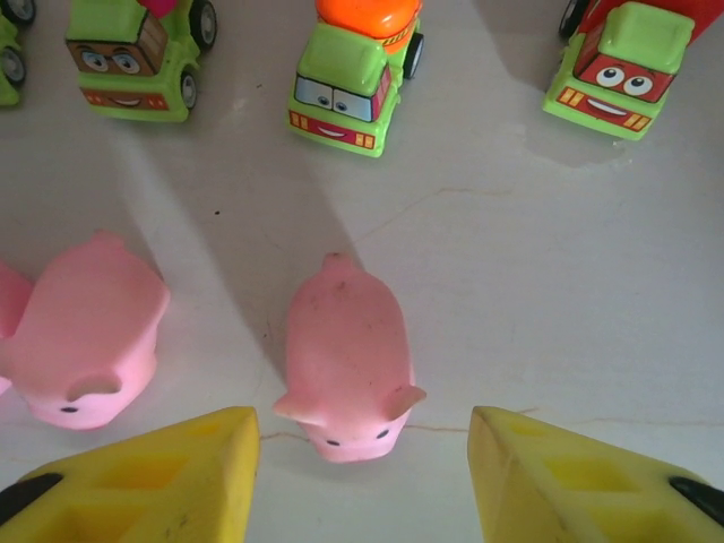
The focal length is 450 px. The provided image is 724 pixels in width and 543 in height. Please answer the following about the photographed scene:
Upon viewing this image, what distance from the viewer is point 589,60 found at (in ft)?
0.37

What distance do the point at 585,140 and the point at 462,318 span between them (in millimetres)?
66

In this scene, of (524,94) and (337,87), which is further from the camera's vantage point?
(524,94)

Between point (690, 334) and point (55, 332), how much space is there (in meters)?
0.16

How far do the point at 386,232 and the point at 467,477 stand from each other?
0.07 meters

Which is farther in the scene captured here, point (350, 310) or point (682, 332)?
point (682, 332)

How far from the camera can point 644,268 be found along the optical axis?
0.12 meters

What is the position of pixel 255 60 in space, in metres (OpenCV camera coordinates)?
(-0.033, -0.067, 0.139)

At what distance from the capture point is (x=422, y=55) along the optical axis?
0.454 feet

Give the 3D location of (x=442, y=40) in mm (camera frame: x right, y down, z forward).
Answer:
(26, -73, 139)

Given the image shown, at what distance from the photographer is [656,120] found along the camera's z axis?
0.436ft

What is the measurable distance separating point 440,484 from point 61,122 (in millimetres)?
155

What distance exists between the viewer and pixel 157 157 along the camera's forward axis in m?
0.13

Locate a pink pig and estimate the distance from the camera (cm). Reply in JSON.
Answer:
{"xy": [345, 362], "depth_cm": 9.7}

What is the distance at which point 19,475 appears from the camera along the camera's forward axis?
0.12 metres

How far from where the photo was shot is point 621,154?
13.1cm

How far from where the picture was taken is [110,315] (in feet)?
0.34

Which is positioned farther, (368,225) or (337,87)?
(368,225)
